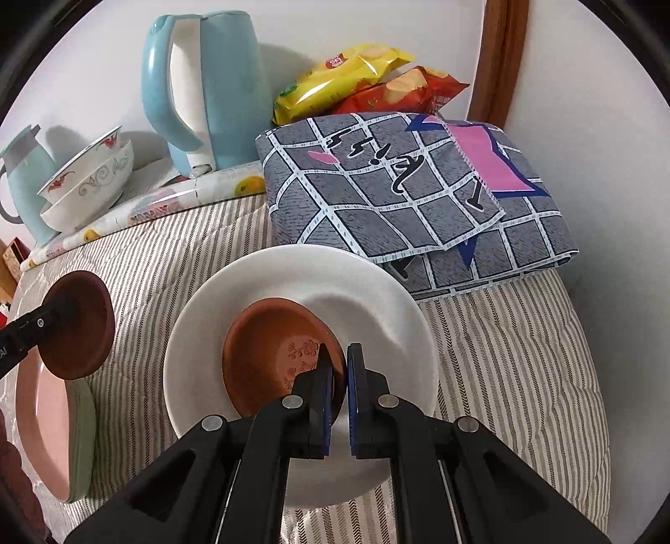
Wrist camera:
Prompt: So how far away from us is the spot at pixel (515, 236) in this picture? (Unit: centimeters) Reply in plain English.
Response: The spot at pixel (515, 236) sits 18.3 centimeters from the camera.

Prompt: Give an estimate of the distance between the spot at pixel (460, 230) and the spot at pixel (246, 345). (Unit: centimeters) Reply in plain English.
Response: The vector from the spot at pixel (460, 230) to the spot at pixel (246, 345) has a length of 16.9 centimeters.

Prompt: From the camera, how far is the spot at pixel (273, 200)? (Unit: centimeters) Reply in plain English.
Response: The spot at pixel (273, 200) appears at a camera distance of 18.7 centimeters.

